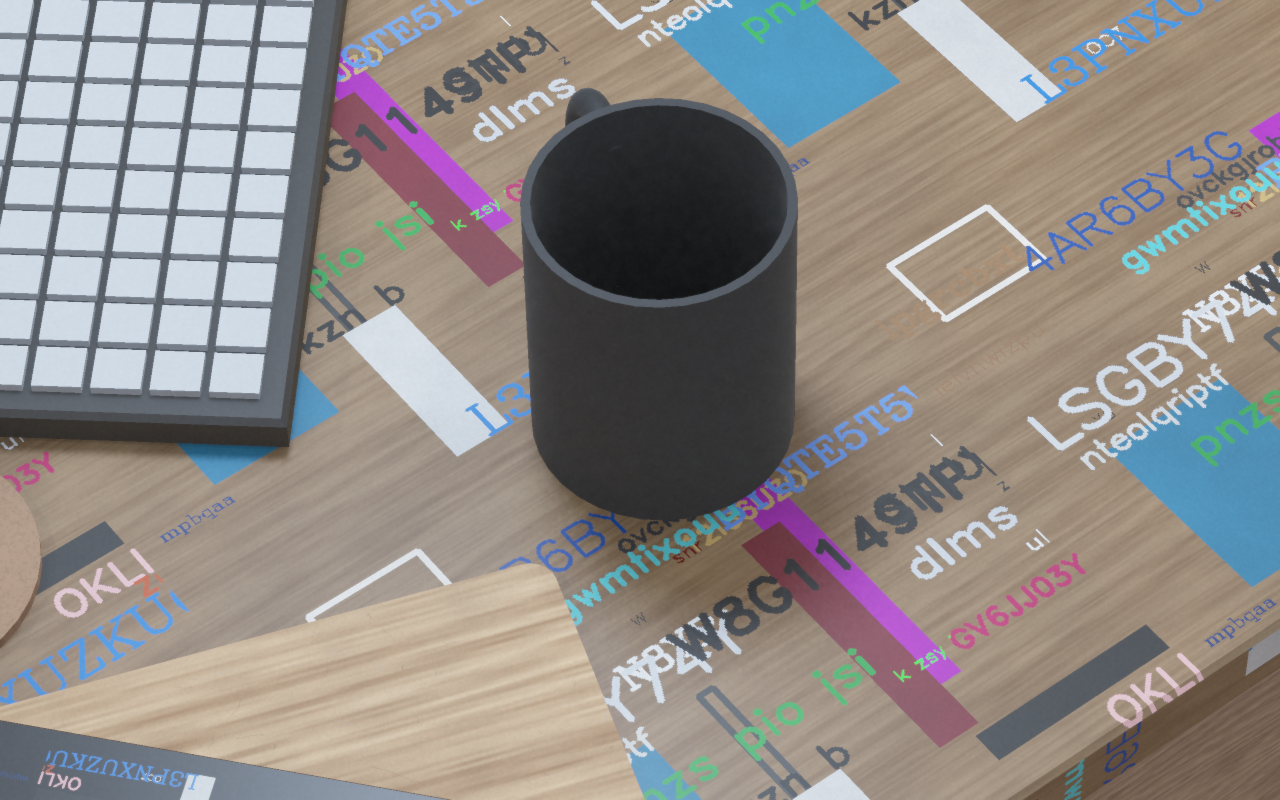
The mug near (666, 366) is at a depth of 4.9 feet.
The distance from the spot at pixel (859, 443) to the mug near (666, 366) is 0.3 feet.
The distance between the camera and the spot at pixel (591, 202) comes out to 5.1 feet.
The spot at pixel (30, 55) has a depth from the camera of 5.4 feet.
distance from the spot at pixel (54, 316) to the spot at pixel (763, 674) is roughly 0.9 feet
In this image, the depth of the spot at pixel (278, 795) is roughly 4.7 feet.
